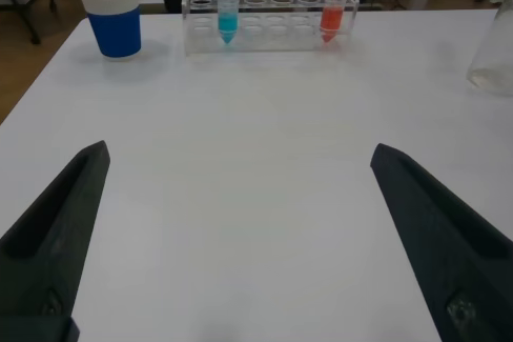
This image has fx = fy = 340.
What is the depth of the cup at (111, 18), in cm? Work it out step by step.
Physical size ≈ 6.4 cm
Edges: (89, 20), (139, 17)
Size in the image = √((139 − 89)² + (20 − 17)²) = 50 px
Depth = focal length × physical size ÷ size in the image = 340 × 6.4 ÷ 50 = 43.5 cm
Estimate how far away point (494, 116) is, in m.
0.376
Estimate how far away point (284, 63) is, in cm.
47.3
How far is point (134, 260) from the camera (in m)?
0.253
